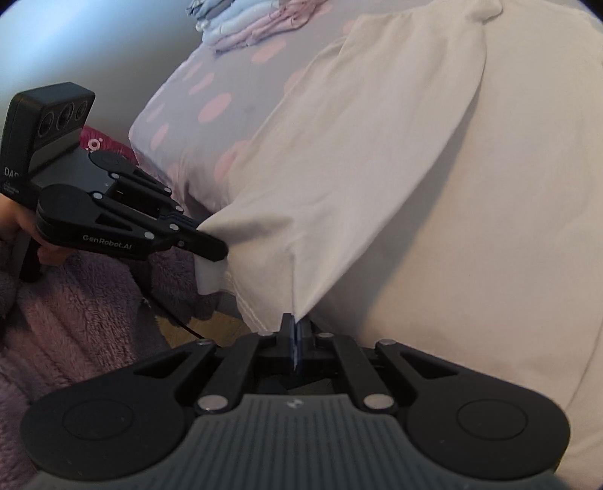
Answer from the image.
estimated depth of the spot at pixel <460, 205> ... 16.9 cm
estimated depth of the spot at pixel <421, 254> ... 17.3 cm
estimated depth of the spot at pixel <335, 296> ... 19.6 cm
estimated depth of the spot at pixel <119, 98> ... 122.4 cm
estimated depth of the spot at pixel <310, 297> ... 13.5 cm
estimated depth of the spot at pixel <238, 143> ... 32.7 cm
